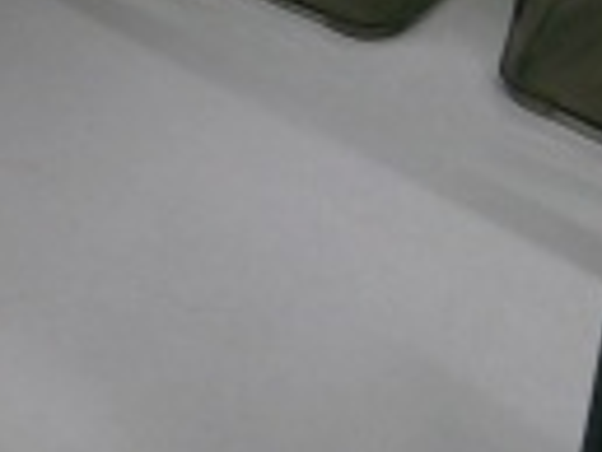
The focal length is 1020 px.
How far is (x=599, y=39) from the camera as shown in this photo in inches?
7.71

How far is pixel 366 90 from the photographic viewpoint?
215 millimetres

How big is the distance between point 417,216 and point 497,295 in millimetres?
22

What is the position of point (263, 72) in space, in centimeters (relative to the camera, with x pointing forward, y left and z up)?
(21.8, 0.9, 3.2)

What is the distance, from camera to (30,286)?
0.174m

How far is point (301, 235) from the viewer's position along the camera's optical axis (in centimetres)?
18.6

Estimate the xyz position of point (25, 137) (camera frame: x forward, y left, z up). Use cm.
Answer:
(20.2, 5.6, 1.8)

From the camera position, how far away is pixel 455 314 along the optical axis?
6.90 inches

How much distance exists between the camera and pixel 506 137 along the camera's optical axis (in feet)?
0.677

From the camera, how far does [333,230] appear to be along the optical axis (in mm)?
188

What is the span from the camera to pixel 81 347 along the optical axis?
166 mm

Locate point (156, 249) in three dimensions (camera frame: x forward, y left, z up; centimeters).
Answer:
(18.2, 2.6, -0.4)

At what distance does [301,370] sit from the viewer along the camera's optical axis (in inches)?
6.51
